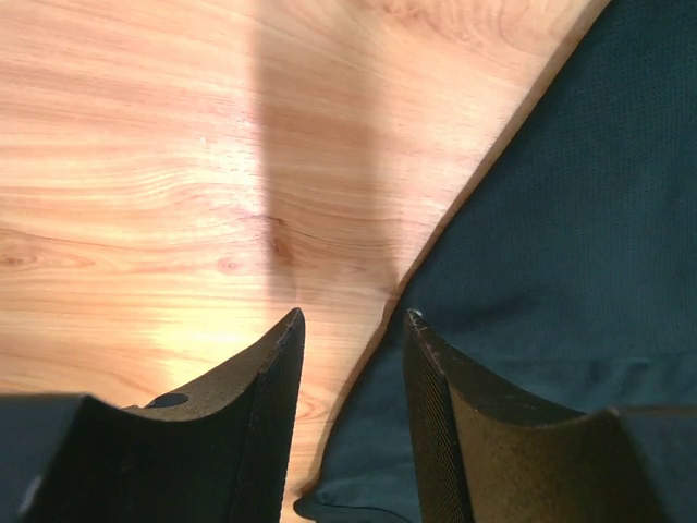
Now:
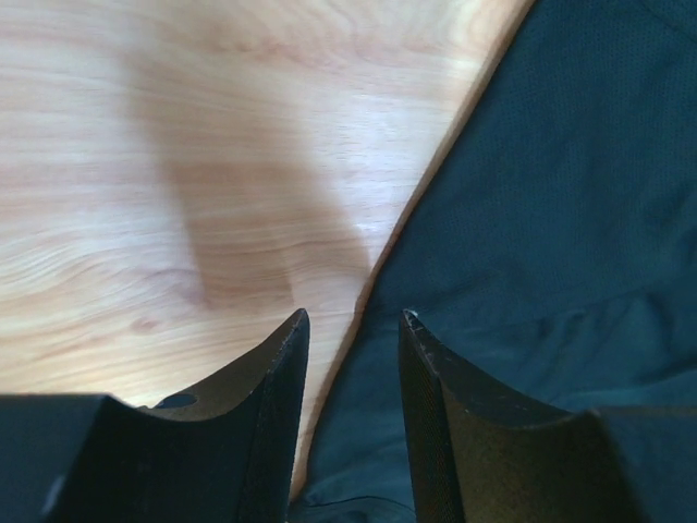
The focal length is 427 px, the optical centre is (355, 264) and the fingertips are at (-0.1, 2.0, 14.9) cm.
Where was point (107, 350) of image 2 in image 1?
[189, 280]
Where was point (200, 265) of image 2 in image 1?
[293, 218]
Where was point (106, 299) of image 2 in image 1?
[201, 230]
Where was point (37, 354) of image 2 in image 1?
[130, 268]
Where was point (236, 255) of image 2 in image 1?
[328, 216]
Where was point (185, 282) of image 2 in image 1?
[275, 232]
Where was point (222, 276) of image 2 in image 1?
[311, 234]
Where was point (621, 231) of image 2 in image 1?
out of view
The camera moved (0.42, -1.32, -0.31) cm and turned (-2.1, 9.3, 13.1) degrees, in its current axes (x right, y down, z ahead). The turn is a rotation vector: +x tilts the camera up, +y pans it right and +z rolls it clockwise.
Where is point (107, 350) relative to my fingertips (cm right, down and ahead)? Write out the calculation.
In image 1: (189, 280)
Lens distortion: small
Without the rotation = (189, 280) rotated by (2.1, -9.3, -13.1) degrees = (111, 314)
Disparity in y = 314 - 350 = -36 px
Pixels from centre = 314 - 264 = 50 px
Depth = (focal length · move down - pixels from centre · move ahead) / disparity = (427 · (-1.32) - 50 · (-0.31)) / (-36) = (-563.64 - (-15.5)) / (-36) = -548.14 / (-36) = 15.2 cm
Right of the camera ≈ -9.0 cm
Down from the camera ≈ 3.1 cm
Offset = (right, down, depth) - fingertips = (-9.0, 3.1, 15.2) - (-0.1, 2.0, 14.9) = (-8.9, 1.1, 0.3) cm
Would the fingertips close on that exact spot? no
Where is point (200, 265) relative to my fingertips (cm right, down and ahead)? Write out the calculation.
In image 1: (293, 218)
Lens distortion: small
Without the rotation = (293, 218) rotated by (2.1, -9.3, -13.1) degrees = (209, 224)
Disparity in y = 224 - 265 = -41 px
Pixels from centre = 224 - 264 = -40 px
Depth = (focal length · move down - pixels from centre · move ahead) / disparity = (427 · (-1.32) - (-40) · (-0.31)) / (-41) = (-563.64 - 12.4) / (-41) = -576.04 / (-41) = 14.0 cm
Right of the camera = (x - centre x) · depth / focal length = (200 - 355) · 14.0 / 427 = -5.1 cm
Down from the camera = (y - centre y) · depth / focal length = (265 - 264) · 14.0 / 427 = 0.0 cm
Offset = (right, down, depth) - fingertips = (-5.1, 0.0, 14.0) - (-0.1, 2.0, 14.9) = (-5.0, -2.0, -0.9) cm
Would the fingertips close on that exact spot? no
